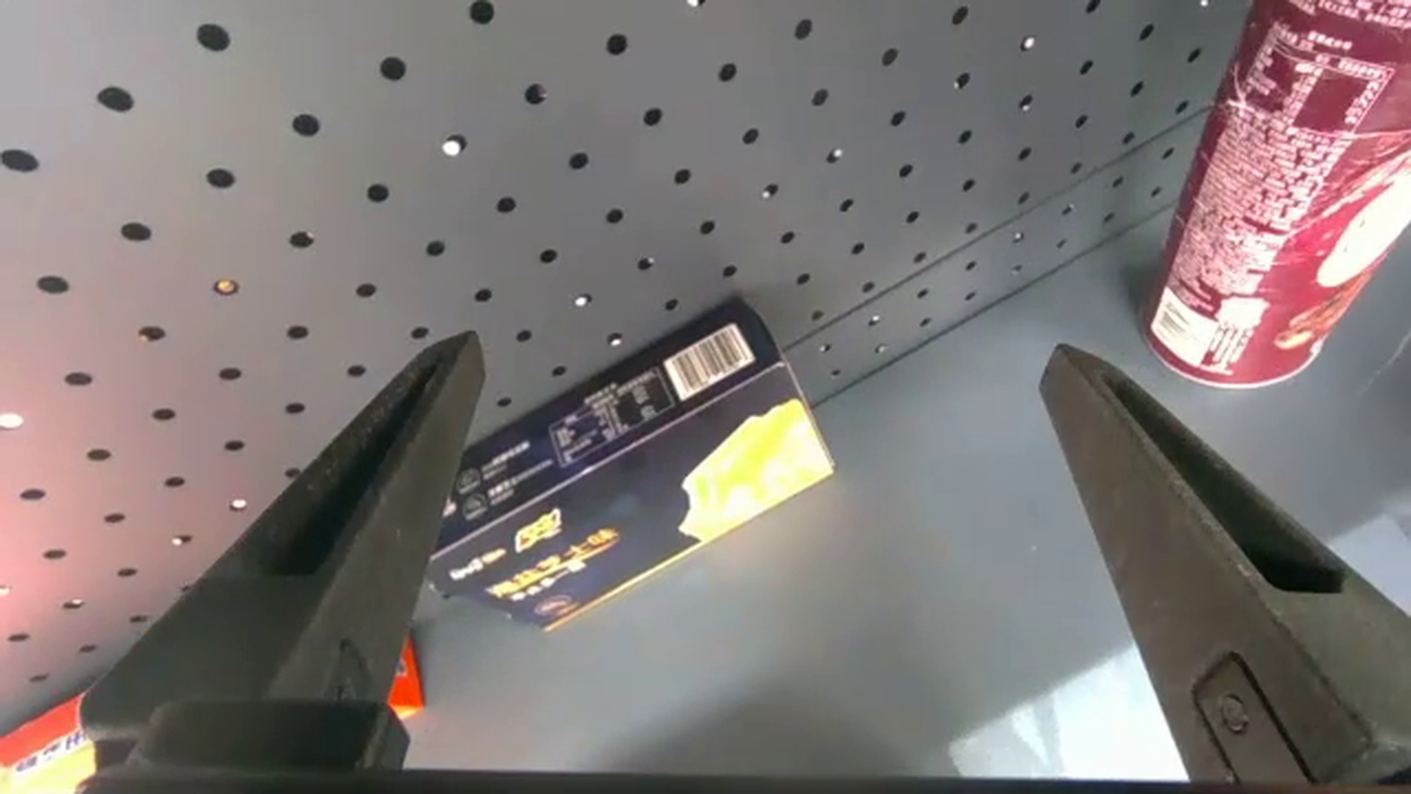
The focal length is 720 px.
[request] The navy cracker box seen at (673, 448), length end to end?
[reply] 16.3 cm.
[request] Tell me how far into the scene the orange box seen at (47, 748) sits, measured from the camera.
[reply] 29.0 cm.
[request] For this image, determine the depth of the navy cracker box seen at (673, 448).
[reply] 28.1 cm.
